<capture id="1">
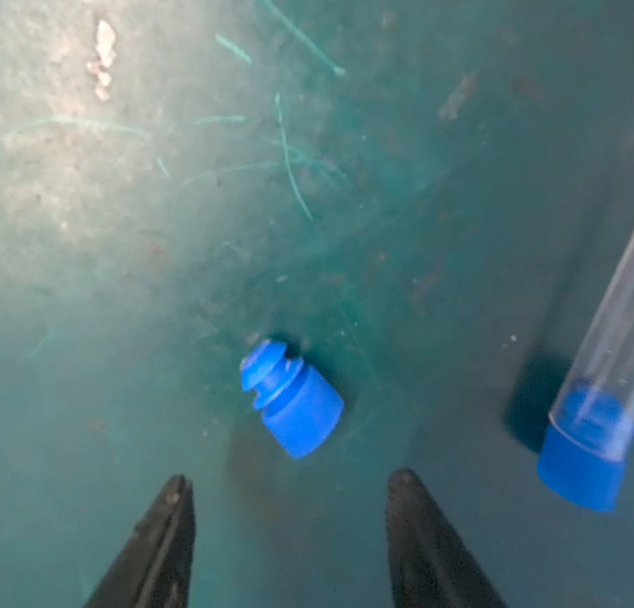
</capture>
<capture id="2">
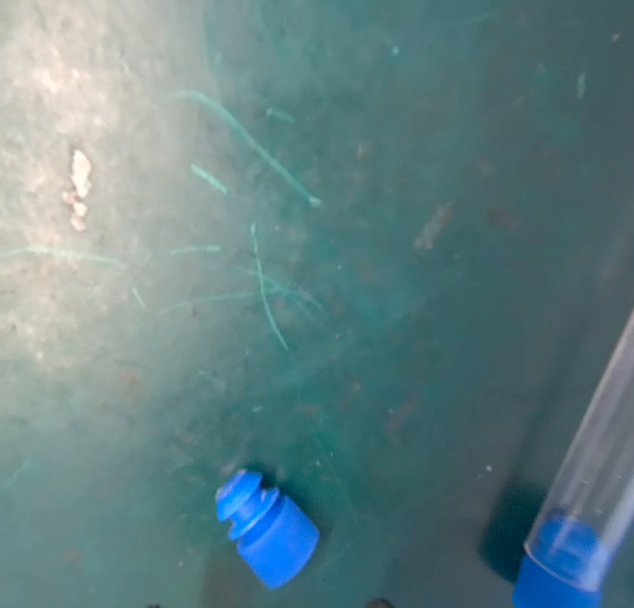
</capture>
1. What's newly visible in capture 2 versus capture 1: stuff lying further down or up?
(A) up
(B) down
A
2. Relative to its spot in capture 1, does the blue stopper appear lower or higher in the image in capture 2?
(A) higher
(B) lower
B
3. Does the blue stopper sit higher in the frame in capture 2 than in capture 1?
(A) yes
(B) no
B
